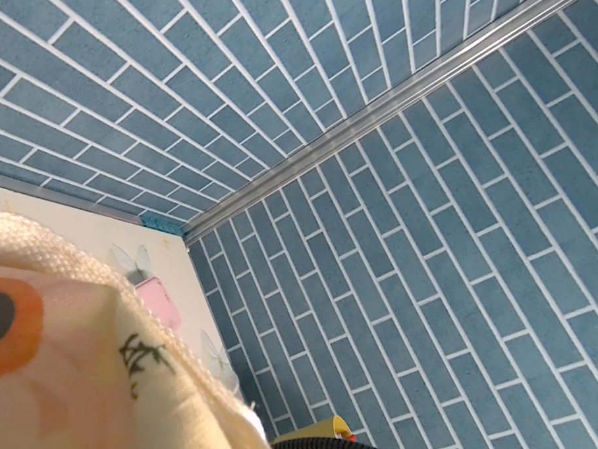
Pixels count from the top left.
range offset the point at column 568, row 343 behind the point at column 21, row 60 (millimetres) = 413
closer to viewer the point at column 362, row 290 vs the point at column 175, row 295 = point at column 175, row 295
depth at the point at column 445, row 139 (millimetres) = 882
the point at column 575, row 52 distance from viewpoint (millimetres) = 856
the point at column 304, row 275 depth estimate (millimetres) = 904
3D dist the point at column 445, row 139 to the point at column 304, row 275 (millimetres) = 325
